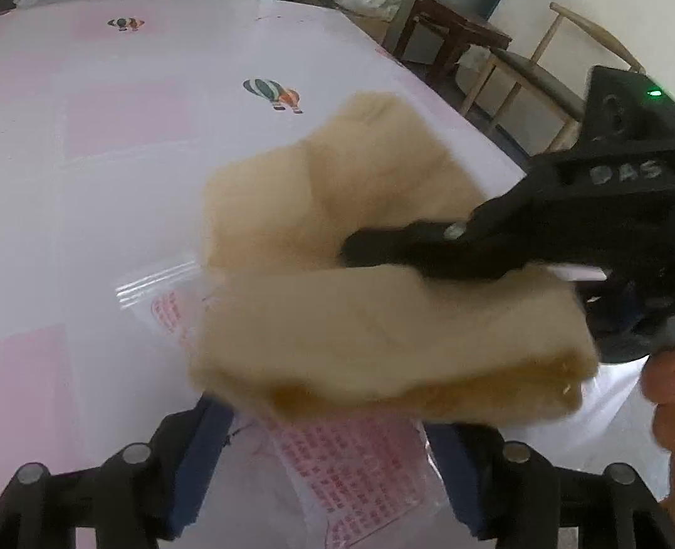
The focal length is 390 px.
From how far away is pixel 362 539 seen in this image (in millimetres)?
105

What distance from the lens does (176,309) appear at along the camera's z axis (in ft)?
0.44

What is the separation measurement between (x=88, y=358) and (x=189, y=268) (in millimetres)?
55

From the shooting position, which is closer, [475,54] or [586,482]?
[586,482]

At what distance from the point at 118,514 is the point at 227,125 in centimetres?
21.2

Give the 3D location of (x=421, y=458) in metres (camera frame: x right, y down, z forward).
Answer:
(0.031, 0.068, 0.128)

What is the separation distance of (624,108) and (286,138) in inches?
7.20

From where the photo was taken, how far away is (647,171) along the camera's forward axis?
0.07 metres

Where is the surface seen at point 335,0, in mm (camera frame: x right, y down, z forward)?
(-1, -1048, 1199)

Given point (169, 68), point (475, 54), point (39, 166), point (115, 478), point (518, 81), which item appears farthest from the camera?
point (475, 54)

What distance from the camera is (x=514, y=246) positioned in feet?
0.28

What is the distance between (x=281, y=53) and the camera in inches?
12.14

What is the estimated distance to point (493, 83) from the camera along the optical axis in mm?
1525

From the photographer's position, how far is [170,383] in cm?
11.8

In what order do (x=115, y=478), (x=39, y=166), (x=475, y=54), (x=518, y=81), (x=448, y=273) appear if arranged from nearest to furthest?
(x=115, y=478) → (x=448, y=273) → (x=39, y=166) → (x=518, y=81) → (x=475, y=54)

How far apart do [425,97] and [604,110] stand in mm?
247

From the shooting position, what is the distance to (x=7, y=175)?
0.14m

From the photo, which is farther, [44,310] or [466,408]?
[44,310]

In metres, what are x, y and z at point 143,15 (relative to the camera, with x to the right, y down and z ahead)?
(-0.206, -0.281, 0.306)

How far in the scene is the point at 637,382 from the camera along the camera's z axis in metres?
0.20

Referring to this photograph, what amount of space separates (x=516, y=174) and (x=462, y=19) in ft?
3.86

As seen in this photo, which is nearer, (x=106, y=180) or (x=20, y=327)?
(x=20, y=327)

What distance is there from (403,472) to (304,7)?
55.4 centimetres
